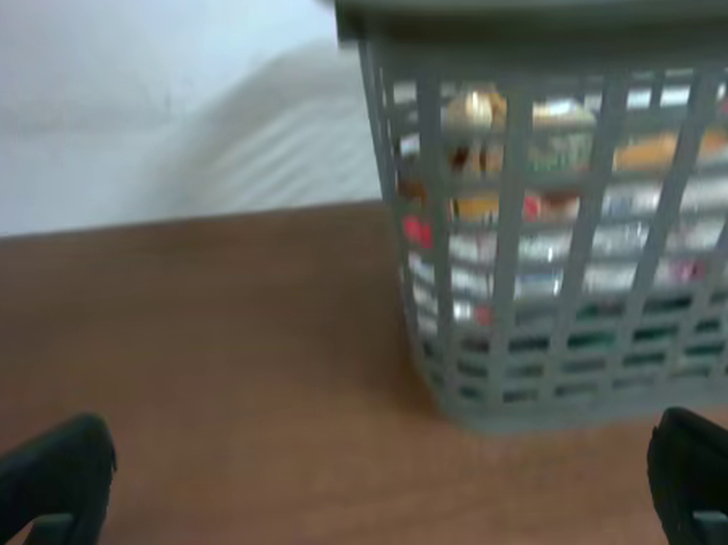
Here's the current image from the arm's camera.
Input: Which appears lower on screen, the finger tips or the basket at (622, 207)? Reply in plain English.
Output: The finger tips are lower in the photo.
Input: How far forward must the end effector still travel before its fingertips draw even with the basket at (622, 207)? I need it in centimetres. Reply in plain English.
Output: Ignoring sideways offset, the basket at (622, 207) is ahead of the fingertips along the gripper's pointing direction by 14.2 cm.
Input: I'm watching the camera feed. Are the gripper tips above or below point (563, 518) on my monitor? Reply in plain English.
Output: In the image, the gripper tips are above point (563, 518).
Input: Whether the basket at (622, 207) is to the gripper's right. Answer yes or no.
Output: yes
